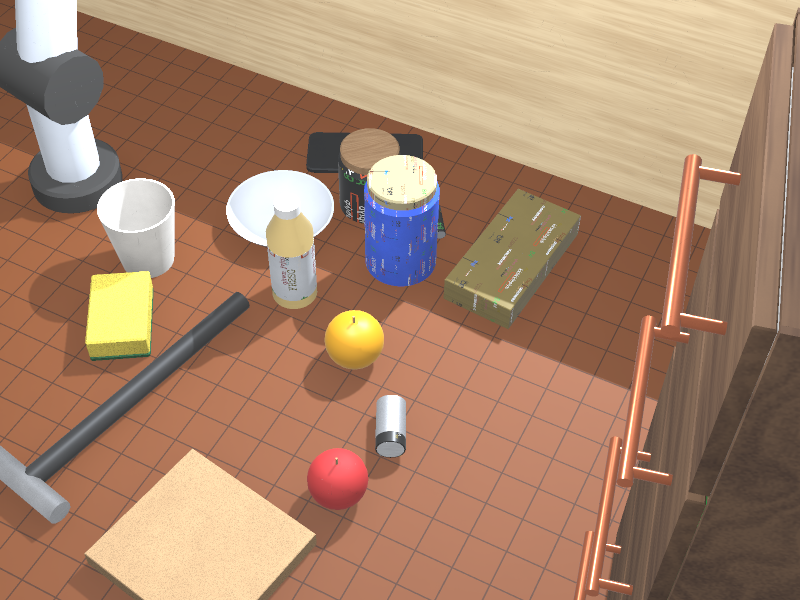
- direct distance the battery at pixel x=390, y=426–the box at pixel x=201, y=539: 0.23m.
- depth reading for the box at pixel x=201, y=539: 1.17m.
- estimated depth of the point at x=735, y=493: 0.64m.
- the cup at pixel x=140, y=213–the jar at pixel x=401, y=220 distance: 0.34m.
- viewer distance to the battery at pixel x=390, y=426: 1.24m.
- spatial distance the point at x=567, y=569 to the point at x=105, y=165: 0.78m.
